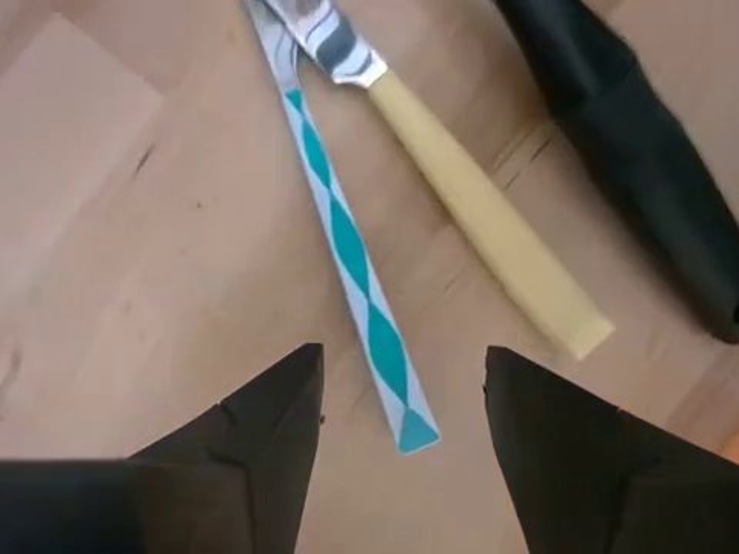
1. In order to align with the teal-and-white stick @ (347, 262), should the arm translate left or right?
That's left.
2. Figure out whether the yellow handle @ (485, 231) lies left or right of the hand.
Right, that's it.
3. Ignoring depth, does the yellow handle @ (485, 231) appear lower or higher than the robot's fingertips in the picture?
The yellow handle @ (485, 231) is higher in the picture.
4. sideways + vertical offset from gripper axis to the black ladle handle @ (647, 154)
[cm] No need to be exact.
Translate 7 cm right and 4 cm up.
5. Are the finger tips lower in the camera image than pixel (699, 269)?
Yes.
